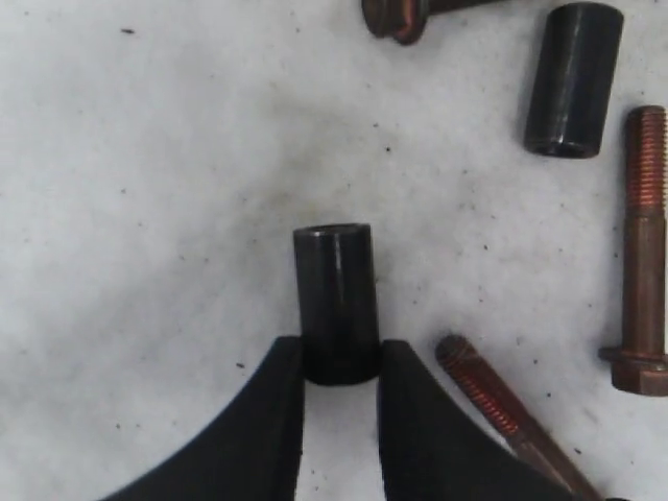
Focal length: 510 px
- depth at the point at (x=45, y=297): 11.7 cm
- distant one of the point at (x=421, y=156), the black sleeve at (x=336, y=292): the point at (x=421, y=156)
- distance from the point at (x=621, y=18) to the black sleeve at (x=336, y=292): 9.4 cm
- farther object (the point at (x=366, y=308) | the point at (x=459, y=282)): the point at (x=459, y=282)
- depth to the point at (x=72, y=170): 11.7 cm
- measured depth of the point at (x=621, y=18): 12.3 cm
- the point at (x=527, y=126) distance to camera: 12.9 cm
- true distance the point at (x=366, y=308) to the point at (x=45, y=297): 7.2 cm
